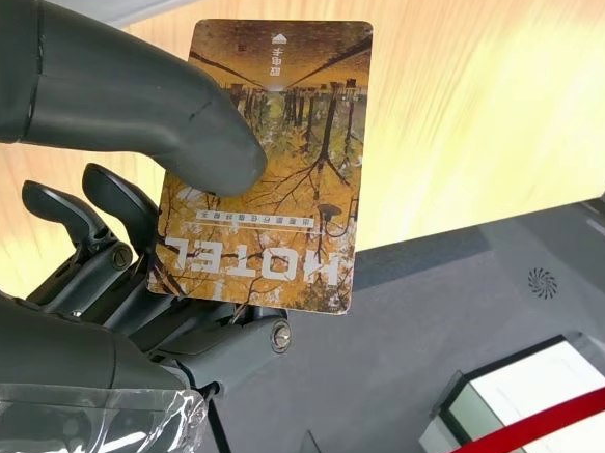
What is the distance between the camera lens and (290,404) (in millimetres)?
2417

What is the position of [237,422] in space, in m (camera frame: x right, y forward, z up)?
(-0.344, 2.289, -1.029)

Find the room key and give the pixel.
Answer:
[266,162]

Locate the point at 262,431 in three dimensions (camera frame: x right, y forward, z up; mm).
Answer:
(-231, 2482, -1163)

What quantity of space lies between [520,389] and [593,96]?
11.042 ft

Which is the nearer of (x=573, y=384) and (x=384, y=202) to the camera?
(x=384, y=202)

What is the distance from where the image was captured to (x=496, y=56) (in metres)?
0.314

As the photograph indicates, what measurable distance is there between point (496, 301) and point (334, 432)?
131.6cm

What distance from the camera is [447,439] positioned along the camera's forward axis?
3582 millimetres

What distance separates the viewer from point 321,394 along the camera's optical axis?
98.24 inches

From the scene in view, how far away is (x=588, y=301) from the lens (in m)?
1.201

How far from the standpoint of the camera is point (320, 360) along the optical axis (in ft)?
7.370

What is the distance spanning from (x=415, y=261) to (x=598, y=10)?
5.951 ft

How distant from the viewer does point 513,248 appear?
1378 mm

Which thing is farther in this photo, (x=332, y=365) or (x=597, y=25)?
(x=332, y=365)

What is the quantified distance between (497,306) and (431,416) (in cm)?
129.3

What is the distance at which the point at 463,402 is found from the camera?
3.319m

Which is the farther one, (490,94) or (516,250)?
(516,250)
